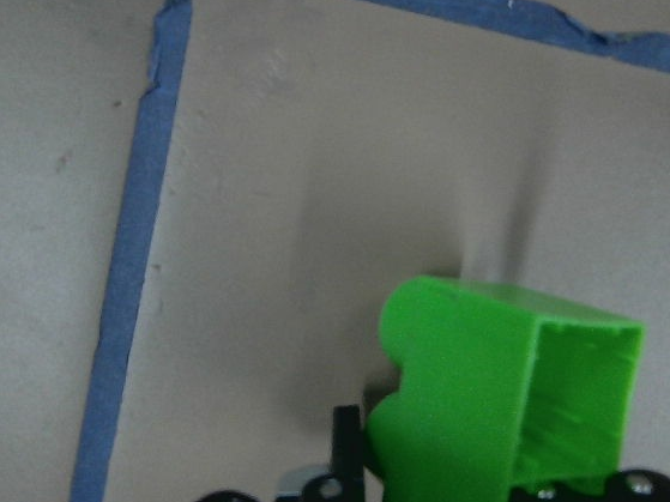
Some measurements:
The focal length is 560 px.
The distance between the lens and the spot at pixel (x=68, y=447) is 170 mm.
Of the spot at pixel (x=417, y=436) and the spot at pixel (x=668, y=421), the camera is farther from the spot at pixel (x=668, y=421).
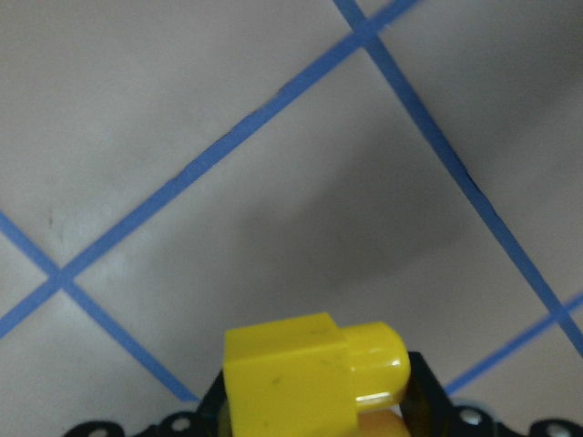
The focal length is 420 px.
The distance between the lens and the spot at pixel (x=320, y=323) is 136 mm.
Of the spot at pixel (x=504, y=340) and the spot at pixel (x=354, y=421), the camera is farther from the spot at pixel (x=504, y=340).
